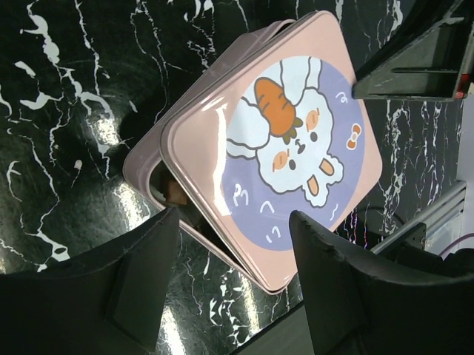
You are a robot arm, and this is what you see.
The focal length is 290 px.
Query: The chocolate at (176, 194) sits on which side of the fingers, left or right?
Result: left
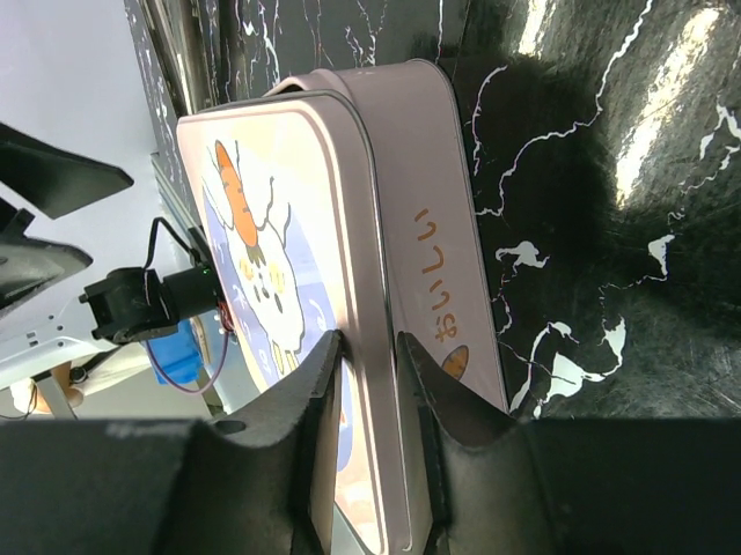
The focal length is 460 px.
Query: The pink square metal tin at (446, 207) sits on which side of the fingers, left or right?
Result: right
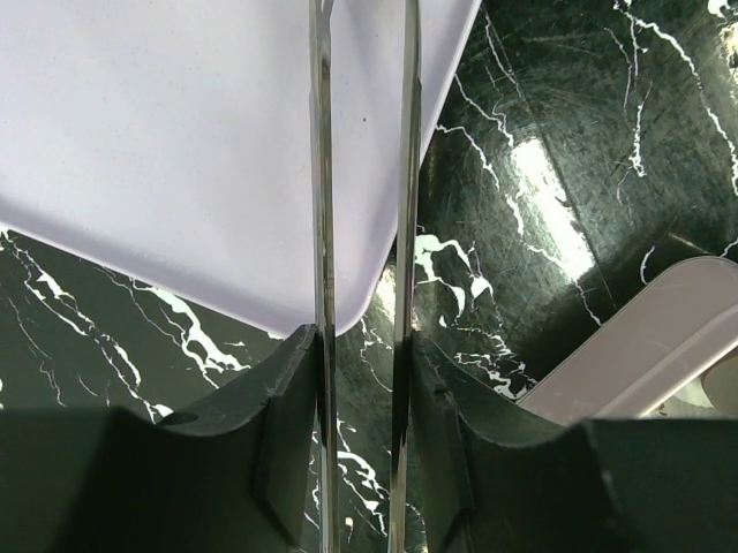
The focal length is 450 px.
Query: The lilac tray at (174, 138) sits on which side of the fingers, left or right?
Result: left
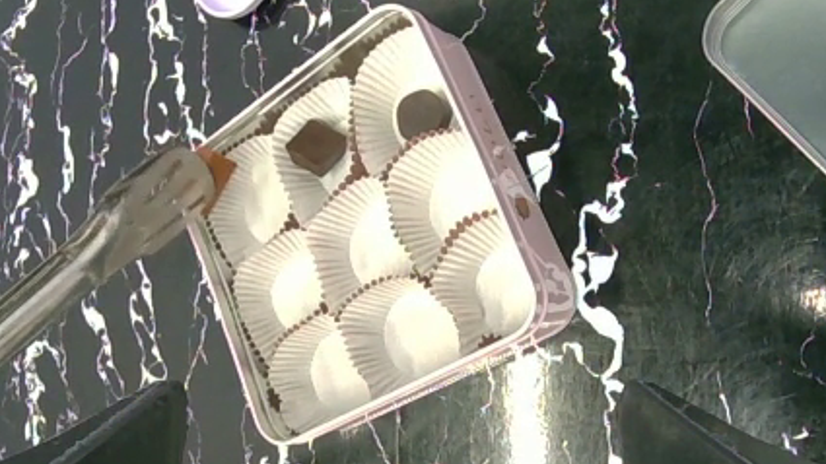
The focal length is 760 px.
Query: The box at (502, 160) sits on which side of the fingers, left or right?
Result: right
